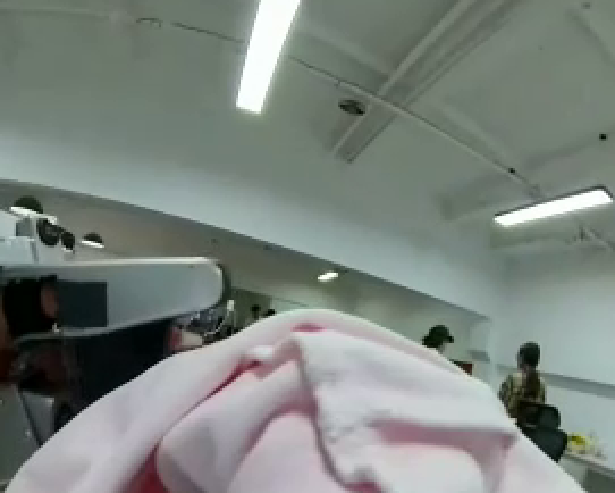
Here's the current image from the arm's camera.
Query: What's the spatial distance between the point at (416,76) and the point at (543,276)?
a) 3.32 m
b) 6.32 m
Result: a) 3.32 m
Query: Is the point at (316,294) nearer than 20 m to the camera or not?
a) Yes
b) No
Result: a) Yes
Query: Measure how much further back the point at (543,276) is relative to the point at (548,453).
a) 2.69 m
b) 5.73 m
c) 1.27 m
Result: a) 2.69 m
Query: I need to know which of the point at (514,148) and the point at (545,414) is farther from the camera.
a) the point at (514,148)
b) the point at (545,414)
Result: a) the point at (514,148)
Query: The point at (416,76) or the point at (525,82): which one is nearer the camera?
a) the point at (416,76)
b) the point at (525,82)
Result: b) the point at (525,82)
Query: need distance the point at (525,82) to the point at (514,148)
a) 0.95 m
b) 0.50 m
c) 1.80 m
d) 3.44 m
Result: a) 0.95 m
